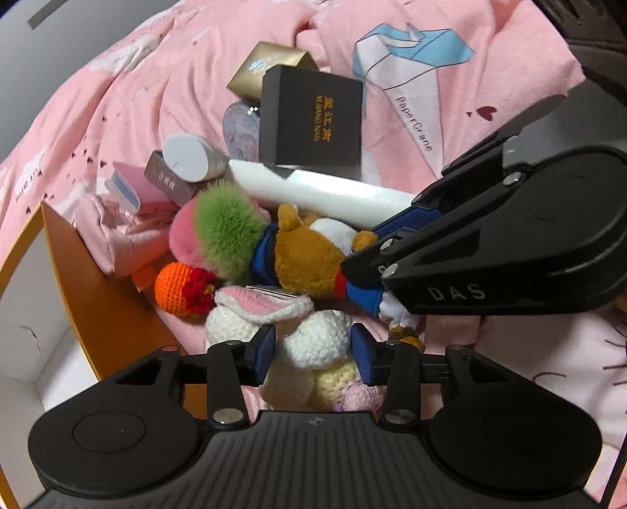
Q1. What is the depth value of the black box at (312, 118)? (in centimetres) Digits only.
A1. 19.5

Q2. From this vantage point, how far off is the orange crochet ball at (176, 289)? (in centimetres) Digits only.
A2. 19.6

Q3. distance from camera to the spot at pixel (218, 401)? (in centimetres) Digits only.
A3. 6.7

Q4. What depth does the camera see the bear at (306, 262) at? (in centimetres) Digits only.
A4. 18.3

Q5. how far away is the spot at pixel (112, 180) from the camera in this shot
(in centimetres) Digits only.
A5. 20.2

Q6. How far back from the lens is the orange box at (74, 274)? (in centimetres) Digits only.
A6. 14.0

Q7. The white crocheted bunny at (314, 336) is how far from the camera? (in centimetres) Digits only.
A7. 14.7

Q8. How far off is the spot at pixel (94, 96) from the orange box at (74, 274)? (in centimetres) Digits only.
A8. 53.4

